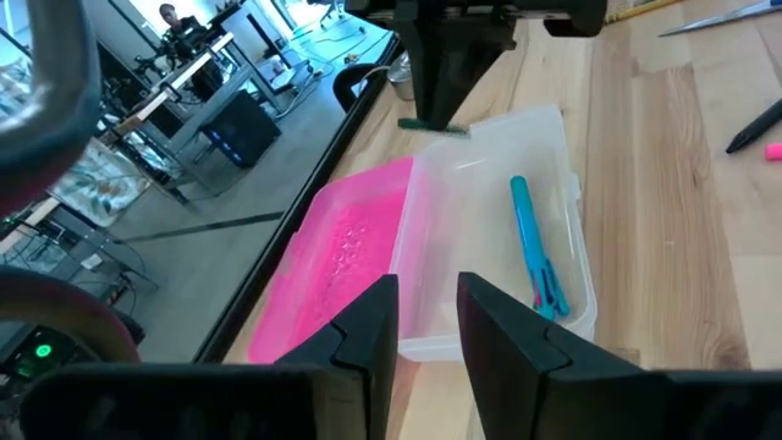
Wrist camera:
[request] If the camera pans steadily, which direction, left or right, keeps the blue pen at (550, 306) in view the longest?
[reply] right
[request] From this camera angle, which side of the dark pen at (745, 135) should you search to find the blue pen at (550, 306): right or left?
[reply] left
